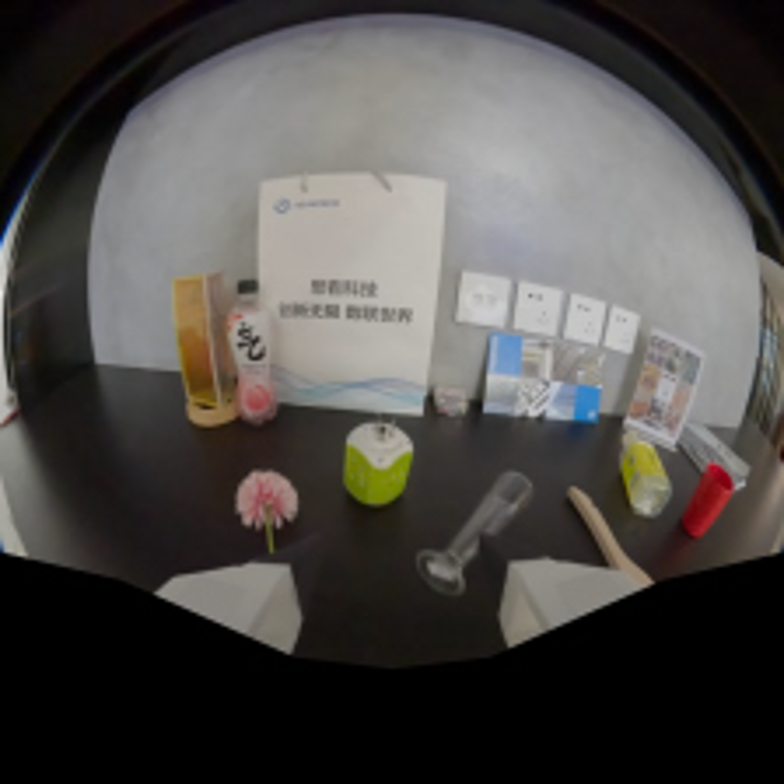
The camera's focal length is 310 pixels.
- The green universal adapter less wide than 8.5 cm?
- yes
- Need depth of the green universal adapter from the camera.
- 26.6 cm
